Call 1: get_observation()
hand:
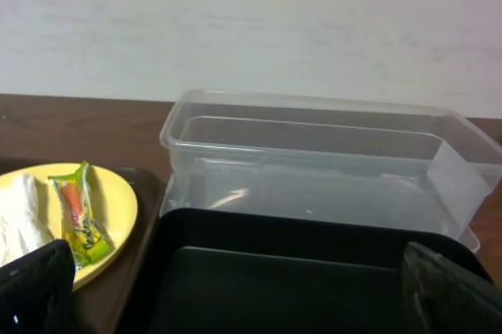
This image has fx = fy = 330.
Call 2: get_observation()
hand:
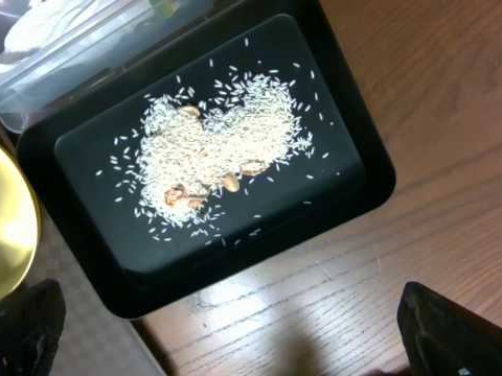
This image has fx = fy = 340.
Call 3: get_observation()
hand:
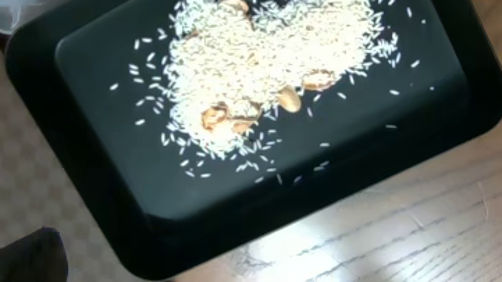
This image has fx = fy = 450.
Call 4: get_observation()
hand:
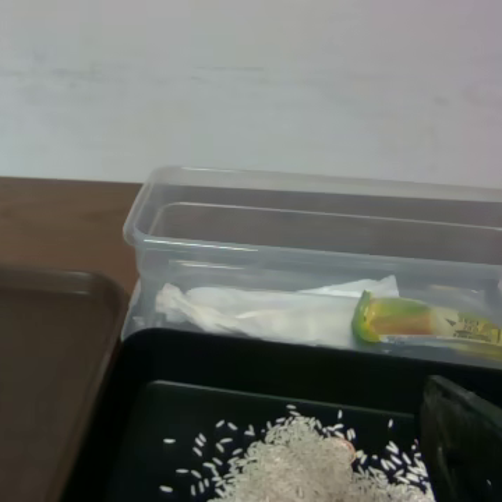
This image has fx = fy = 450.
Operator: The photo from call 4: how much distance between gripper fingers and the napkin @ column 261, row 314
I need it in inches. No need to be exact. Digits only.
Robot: 10
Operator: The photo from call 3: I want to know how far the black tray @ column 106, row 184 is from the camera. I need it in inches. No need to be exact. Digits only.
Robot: 13
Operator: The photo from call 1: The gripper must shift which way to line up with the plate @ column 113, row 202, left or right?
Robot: left
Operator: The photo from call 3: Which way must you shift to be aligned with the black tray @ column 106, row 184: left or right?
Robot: left
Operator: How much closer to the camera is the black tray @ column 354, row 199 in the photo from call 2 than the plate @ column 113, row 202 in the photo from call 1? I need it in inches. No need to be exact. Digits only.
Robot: 2
